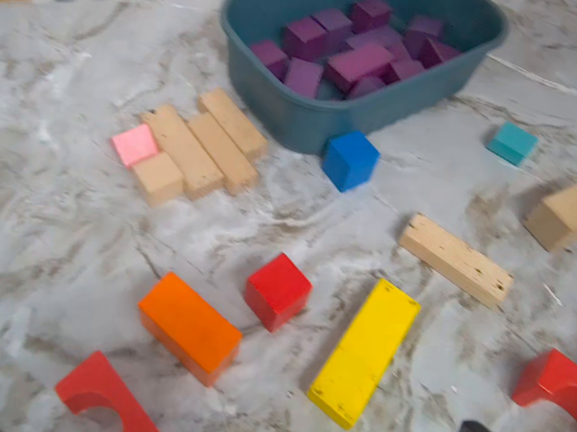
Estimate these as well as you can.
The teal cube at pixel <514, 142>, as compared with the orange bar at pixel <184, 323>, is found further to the right in the image.
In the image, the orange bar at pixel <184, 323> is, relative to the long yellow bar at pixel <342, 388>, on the left.
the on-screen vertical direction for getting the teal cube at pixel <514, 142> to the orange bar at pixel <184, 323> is down
